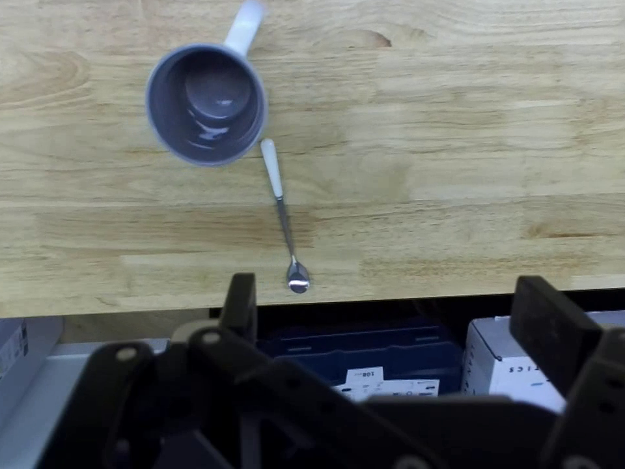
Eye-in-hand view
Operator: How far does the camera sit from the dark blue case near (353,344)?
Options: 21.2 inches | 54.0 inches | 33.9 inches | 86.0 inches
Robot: 33.9 inches
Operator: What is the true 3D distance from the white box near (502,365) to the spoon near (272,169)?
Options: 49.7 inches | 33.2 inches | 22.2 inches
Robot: 22.2 inches
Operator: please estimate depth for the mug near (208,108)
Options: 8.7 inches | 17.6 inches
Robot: 17.6 inches
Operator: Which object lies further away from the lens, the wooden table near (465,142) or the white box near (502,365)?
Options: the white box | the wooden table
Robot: the white box
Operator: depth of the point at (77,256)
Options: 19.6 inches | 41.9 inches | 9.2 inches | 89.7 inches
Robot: 19.6 inches
